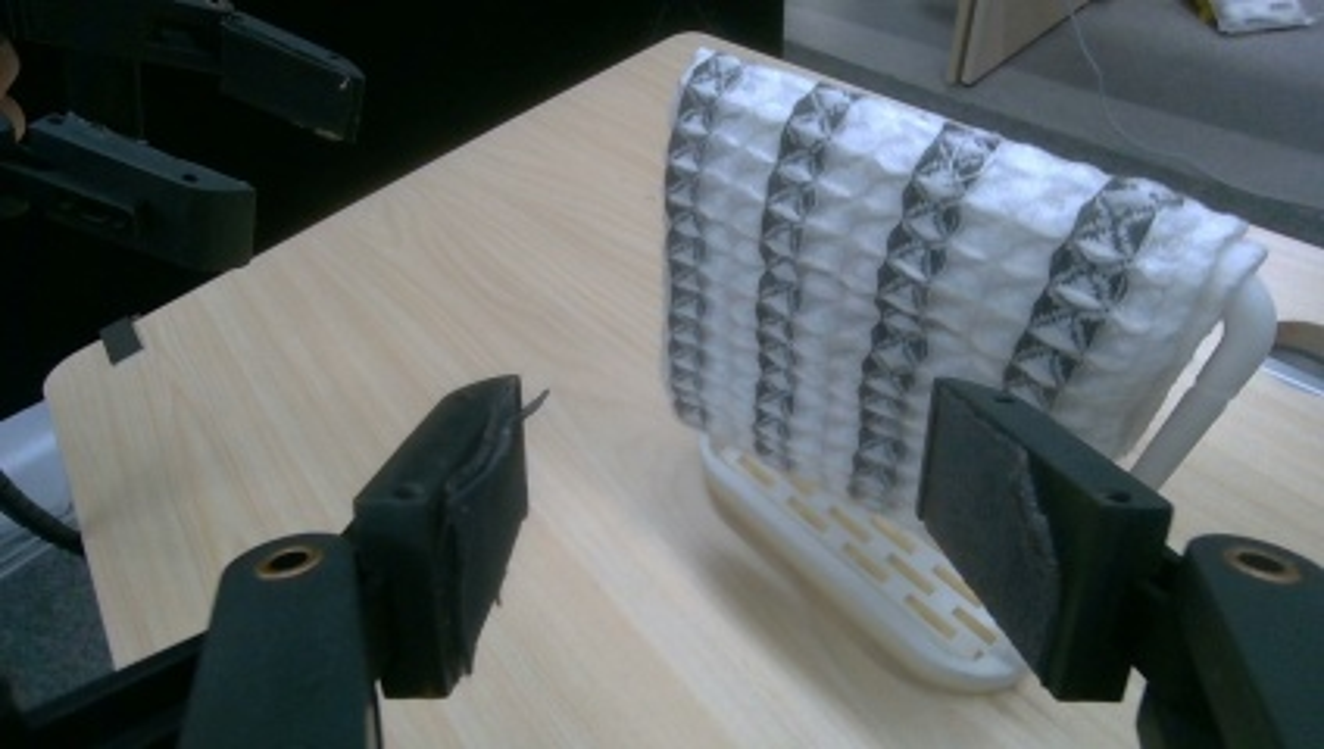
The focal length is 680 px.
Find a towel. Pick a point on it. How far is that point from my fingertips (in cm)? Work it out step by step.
Where the fingertips would meet: at (714, 414), depth ≈ 11.2 cm
Towel: at (904, 254), depth ≈ 15.9 cm
Ahead = object depth - fingertip depth = 15.9 - 11.2 = 4.7 cm
Right of the fingertips ≈ 4.8 cm
Down from the fingertips ≈ -3.5 cm
Straight-line distance = √(ahead² + right² + down²) = √(4.7² + 4.8² + (-3.5)²) = 7.6 cm
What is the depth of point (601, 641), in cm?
28.7
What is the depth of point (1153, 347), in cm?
12.9
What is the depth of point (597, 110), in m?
0.577
